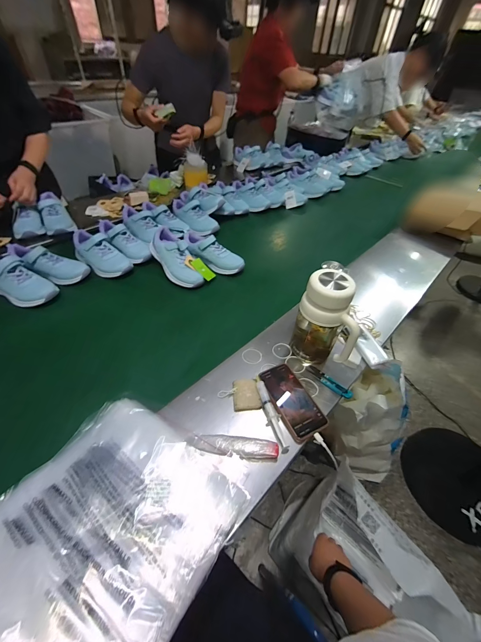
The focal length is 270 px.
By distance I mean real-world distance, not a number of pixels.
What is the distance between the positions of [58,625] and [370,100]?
9.078 feet

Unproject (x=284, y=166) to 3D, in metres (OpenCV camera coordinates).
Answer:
(0.264, -0.932, 1.604)

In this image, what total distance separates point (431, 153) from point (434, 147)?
13.2cm

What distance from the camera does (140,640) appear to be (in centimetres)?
31.4

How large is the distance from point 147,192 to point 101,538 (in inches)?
46.02

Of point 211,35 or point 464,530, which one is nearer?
point 464,530

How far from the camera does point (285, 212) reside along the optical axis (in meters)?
1.252

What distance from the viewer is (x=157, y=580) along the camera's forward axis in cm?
35.1

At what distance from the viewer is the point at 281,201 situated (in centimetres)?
122.4

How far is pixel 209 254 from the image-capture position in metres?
0.864

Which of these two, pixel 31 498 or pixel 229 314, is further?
pixel 229 314

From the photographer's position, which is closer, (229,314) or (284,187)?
(229,314)

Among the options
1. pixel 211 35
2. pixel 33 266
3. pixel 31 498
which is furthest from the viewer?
pixel 211 35

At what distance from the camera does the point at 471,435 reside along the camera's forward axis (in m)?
1.251

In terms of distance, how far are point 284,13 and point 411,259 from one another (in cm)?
202.2

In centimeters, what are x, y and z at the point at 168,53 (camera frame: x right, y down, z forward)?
(-29.9, -110.2, 109.4)

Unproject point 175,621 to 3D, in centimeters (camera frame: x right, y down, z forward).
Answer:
(-8.1, 37.1, 32.8)

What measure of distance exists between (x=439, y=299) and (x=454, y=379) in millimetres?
692

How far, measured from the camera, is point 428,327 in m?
1.658

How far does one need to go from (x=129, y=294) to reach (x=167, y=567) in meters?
0.627

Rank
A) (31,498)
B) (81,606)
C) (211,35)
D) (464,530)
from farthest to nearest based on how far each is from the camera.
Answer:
(211,35)
(464,530)
(31,498)
(81,606)

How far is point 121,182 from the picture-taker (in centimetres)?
138.1

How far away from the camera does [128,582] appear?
34.9 cm
